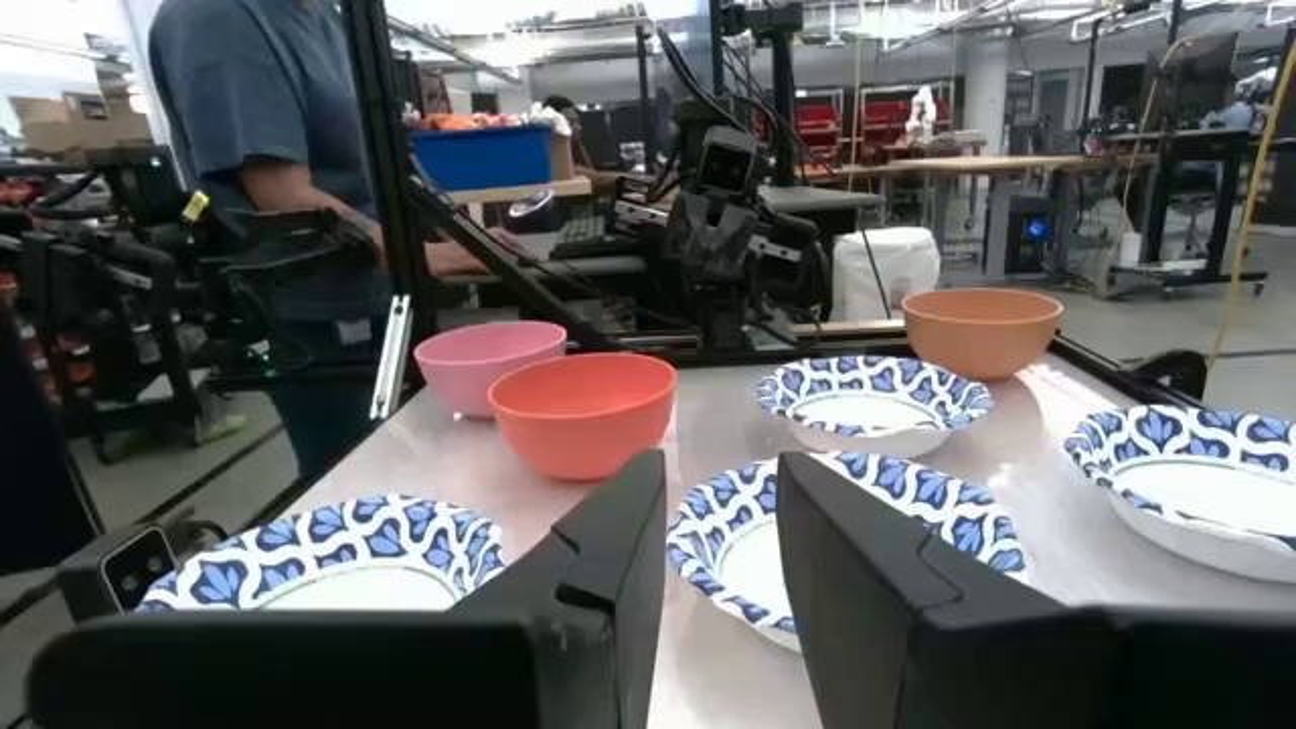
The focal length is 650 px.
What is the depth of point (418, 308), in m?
0.770
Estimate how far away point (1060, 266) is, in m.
3.870
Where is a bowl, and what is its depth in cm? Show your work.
Pixel: (559, 436)
Opposite edges: (497, 416), (669, 416)
Span in pixels = 669 - 497 = 172 px
Physical span ≈ 13.4 cm
Depth = focal length · physical span / span in pixels = 650 · 13.4 / 172 = 50.6 cm
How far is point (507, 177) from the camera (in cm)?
231.7
